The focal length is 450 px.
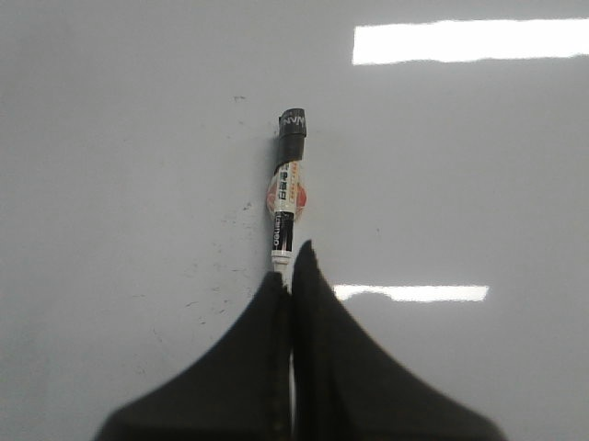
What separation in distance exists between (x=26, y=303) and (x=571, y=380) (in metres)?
0.390

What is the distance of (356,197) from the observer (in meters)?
0.348

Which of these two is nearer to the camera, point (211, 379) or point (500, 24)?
point (211, 379)

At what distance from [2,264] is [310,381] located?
34.3 cm

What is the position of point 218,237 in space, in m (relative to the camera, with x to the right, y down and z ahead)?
(-0.058, 0.029, 0.343)

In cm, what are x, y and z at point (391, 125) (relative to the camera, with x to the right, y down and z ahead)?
(7.7, -6.0, 36.1)

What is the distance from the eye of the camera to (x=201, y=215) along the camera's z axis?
348 millimetres

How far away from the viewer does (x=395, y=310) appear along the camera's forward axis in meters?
0.327

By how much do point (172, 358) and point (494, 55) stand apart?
13.57 inches

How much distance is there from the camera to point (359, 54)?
377 mm

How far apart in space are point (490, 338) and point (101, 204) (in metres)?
0.304

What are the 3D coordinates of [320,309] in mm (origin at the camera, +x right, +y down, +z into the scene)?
(6, 24, 98)

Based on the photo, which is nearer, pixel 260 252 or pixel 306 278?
pixel 306 278

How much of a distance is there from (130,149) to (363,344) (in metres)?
0.320

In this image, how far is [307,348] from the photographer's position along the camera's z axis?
92mm

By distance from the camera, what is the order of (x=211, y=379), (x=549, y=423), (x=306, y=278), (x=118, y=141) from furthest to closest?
(x=118, y=141), (x=549, y=423), (x=306, y=278), (x=211, y=379)

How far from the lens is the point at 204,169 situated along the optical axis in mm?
357

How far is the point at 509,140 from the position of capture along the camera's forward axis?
356 mm

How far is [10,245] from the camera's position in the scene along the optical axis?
1.133ft

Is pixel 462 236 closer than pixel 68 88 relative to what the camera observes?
Yes

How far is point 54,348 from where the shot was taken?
32.5cm

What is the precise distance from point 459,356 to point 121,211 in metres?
0.270

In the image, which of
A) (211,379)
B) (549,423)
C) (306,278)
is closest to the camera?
(211,379)
